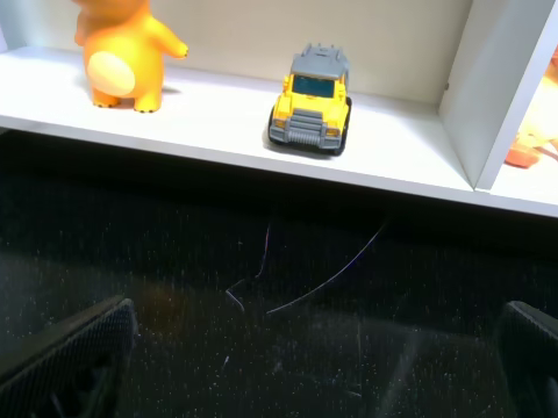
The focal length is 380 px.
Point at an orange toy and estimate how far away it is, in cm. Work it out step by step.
Location: (123, 38)
Endpoints: (84, 56), (186, 56)
Apparent size = 186 - 84 = 102 px
Real size ≈ 8.4 cm
Distance from the camera = focal length * real size / apparent size = 380 * 8.4 / 102 = 31.3 cm
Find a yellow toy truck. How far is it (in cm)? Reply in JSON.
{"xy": [309, 115], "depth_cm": 28.0}
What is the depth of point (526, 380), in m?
0.082
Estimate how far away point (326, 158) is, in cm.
30.7
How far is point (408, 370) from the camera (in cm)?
25.9
